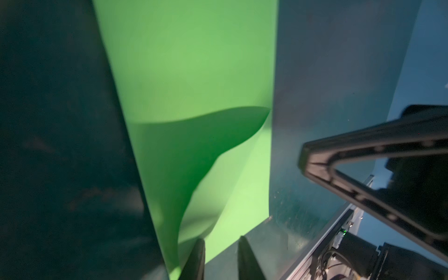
[request] Lateral offset, tool tip to the paper at pixel (192, 53)? Report lengths in metres.
[reply] I need to move sideways to line up with the paper at pixel (192, 53), and the move is 0.013 m left.
[request] How much distance separates the camera from the paper at pixel (192, 53)? Report lengths in metres.
[reply] The paper at pixel (192, 53) lies at roughly 0.071 m from the camera.
[request] Find how much the paper at pixel (192, 53) is above or below the end effector axis, per the wrist camera. Report lengths in metres.
[reply] According to the wrist camera, the paper at pixel (192, 53) sits relative to the claw's center line at 0.091 m up.
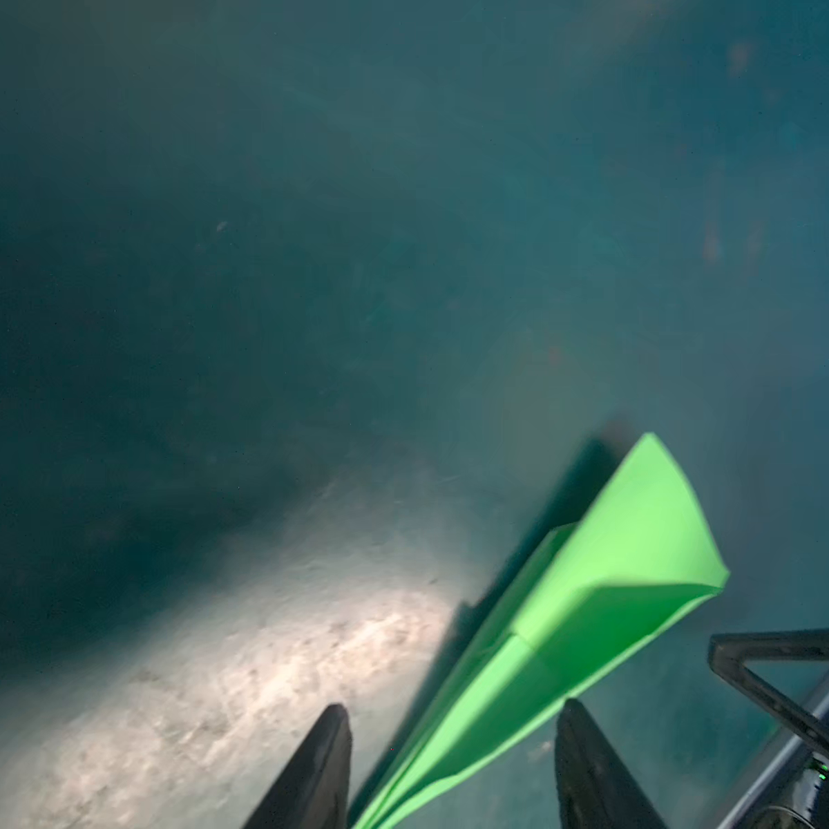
[request] Lateral offset, tool tip to the green paper at pixel (623, 571)? Report lengths in metres.
[reply] I need to move sideways to line up with the green paper at pixel (623, 571), and the move is 0.079 m right.
[request] How much distance separates the camera from the green paper at pixel (623, 571)? Report lengths in metres.
[reply] The green paper at pixel (623, 571) lies at roughly 0.213 m from the camera.
